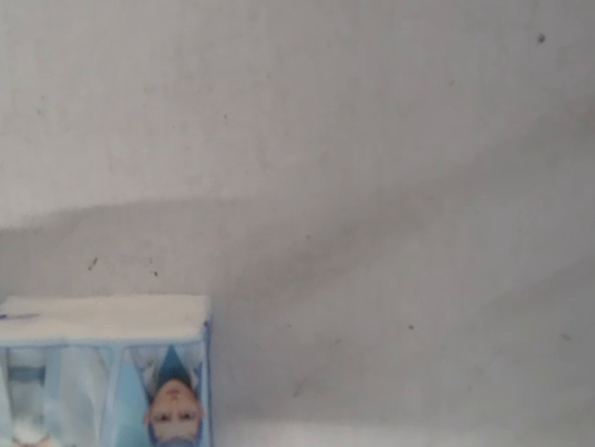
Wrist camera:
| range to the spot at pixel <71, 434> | 3.1 in |
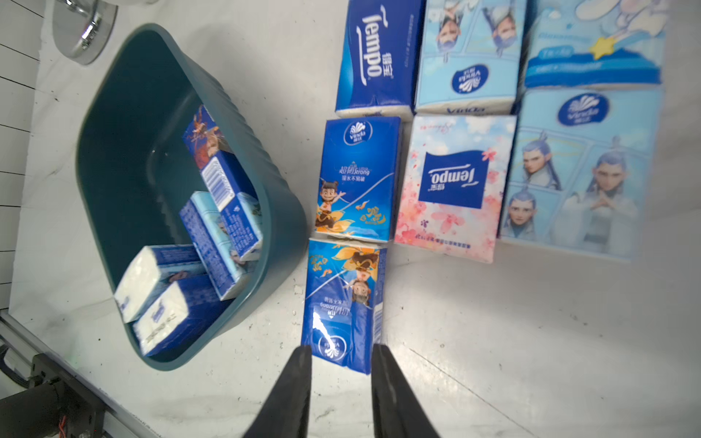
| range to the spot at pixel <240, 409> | 8.8 in |
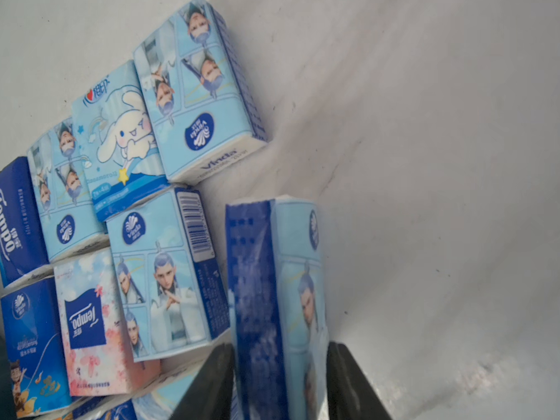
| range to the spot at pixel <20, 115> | 9.3 in |
